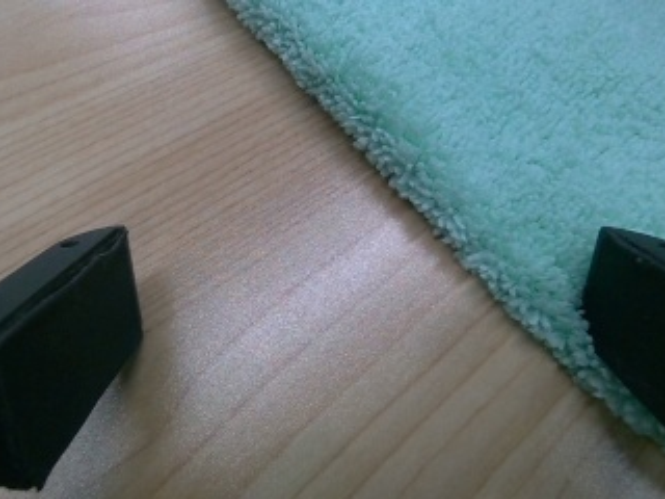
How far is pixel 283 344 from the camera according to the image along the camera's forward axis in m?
0.09

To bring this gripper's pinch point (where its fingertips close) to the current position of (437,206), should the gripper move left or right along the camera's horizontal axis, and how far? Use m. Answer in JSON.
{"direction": "right", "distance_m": 0.018}

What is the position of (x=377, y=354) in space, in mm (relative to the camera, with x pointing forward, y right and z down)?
(94, 9, 22)

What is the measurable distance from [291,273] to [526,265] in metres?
0.05

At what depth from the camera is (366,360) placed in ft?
0.31

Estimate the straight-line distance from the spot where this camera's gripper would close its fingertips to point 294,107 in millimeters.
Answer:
37

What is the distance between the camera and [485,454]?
0.286 feet

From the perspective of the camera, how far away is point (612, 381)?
0.277 feet

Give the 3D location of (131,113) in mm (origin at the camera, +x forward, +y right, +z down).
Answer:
(117, -52, -36)

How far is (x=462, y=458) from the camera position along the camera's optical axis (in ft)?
0.28

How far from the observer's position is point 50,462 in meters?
0.06

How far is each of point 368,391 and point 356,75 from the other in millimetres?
71

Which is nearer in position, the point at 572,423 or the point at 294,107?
the point at 572,423

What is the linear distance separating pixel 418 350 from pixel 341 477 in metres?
0.03

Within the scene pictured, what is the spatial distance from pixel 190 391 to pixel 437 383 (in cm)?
5.0

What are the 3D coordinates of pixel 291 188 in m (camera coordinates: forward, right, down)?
(0.109, -0.010, -0.015)

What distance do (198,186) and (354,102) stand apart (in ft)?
0.14

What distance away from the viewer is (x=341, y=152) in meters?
0.11

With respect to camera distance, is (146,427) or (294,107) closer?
(146,427)

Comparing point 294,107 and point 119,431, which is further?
point 294,107

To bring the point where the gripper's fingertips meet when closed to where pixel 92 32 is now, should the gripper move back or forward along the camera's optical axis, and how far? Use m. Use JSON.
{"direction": "forward", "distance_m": 0.020}

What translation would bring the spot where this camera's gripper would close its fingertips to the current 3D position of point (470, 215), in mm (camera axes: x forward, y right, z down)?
(-15, 24, -3)

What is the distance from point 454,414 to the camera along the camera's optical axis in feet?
0.29

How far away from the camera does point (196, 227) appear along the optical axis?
10.5 cm
